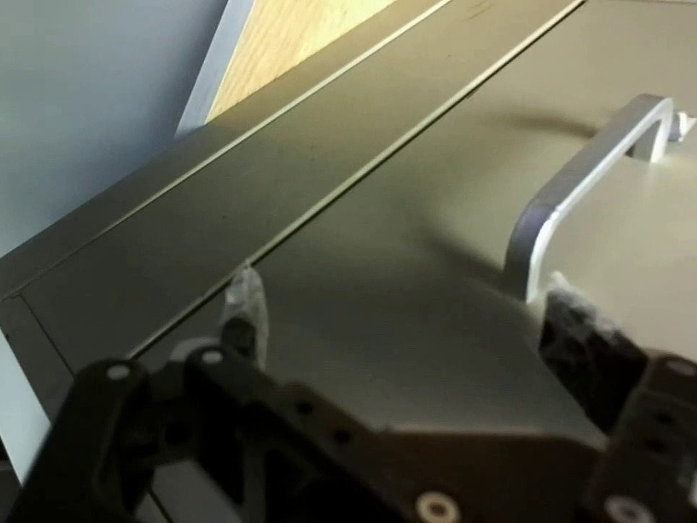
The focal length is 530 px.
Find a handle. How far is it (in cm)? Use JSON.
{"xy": [587, 171], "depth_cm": 16.8}
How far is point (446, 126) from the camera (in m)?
0.260
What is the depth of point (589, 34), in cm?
28.3
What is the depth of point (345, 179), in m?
0.251
